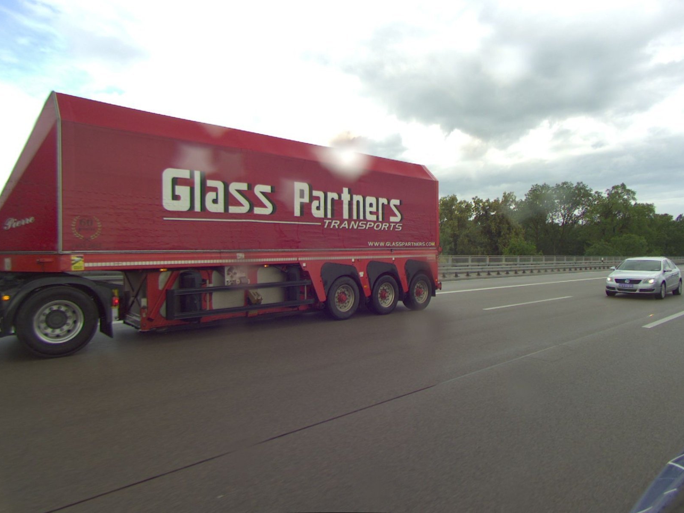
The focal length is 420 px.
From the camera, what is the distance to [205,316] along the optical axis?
798 centimetres

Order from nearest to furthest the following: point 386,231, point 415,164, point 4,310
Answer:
point 4,310
point 386,231
point 415,164

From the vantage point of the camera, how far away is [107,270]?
6563mm

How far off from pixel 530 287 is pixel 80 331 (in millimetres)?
17753

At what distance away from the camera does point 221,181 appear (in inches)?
304

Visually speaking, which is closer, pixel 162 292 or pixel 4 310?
pixel 4 310

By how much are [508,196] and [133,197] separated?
7401 cm

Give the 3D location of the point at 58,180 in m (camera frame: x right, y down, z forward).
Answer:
(-4.42, -1.14, 6.60)

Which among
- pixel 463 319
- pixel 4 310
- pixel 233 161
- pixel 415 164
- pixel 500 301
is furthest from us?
pixel 500 301

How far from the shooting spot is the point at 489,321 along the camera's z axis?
9.23 metres

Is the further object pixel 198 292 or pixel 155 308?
pixel 155 308

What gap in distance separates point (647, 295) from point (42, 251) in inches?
715

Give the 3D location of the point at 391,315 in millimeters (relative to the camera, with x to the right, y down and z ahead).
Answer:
(1201, 1356, 10170)

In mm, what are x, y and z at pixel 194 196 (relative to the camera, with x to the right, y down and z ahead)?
(-2575, -1005, 7388)

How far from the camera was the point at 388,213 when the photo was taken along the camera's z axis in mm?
10657

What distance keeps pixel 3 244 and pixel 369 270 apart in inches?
270

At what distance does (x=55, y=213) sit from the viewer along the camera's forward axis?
653 cm

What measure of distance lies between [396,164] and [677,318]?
753 centimetres

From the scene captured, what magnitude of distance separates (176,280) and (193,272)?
1.24 ft

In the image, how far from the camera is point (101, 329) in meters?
6.63

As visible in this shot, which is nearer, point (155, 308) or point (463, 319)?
point (155, 308)

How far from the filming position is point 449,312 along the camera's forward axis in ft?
35.3

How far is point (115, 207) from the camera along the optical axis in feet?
21.4
